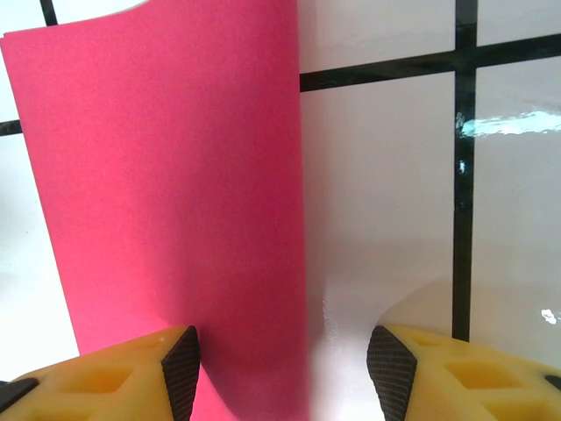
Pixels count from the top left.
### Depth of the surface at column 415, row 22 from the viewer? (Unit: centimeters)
6.9 centimeters

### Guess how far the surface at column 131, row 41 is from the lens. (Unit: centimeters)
8.4 centimeters

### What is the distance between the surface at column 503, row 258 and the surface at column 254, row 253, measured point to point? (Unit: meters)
0.057 meters

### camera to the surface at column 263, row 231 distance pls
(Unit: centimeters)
8.5 centimeters

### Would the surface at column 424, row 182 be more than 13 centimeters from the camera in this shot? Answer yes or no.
no

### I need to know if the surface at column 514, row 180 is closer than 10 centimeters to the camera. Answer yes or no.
yes

